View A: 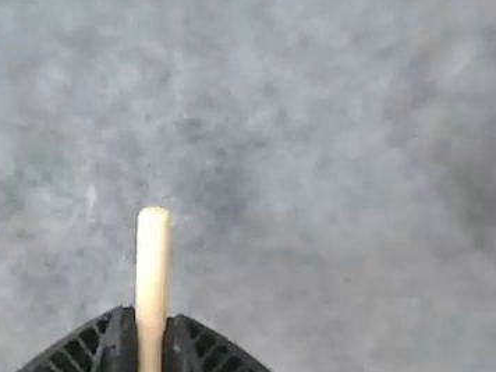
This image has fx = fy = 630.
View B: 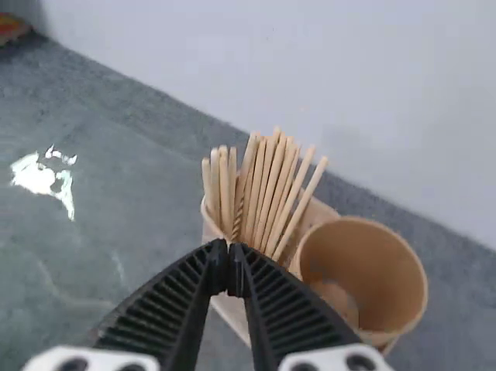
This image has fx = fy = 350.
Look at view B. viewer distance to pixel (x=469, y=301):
40.6 cm
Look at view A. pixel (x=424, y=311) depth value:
15.5 cm
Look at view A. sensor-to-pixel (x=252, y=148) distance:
13.4 cm
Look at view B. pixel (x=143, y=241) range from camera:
38.1 cm
